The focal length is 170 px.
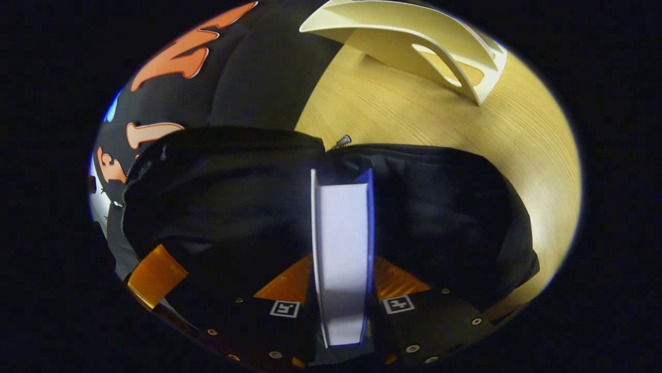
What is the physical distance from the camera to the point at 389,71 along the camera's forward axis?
0.698 feet

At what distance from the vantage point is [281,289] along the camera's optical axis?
3.36 inches

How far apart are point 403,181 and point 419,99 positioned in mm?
140

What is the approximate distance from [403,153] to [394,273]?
0.499ft

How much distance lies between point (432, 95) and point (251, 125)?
19.59 inches

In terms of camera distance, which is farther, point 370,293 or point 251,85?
point 251,85

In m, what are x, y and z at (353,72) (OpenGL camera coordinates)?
(0.051, 0.316, -0.294)

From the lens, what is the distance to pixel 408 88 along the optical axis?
0.624ft

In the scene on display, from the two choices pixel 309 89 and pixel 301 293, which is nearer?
pixel 301 293

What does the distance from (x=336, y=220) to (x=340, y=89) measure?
38.3 cm

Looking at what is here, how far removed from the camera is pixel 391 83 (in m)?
0.215

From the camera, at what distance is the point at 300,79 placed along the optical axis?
0.388 meters

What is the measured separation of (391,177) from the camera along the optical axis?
201 mm

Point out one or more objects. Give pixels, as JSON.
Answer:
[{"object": "black schoolbag", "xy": [439, 207]}]

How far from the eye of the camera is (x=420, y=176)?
0.583 feet

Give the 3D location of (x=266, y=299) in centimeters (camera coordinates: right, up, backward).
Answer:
(-3.6, -6.8, -6.8)

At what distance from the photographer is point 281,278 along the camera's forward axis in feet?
0.334

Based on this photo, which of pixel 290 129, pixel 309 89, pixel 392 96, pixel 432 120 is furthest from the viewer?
pixel 290 129
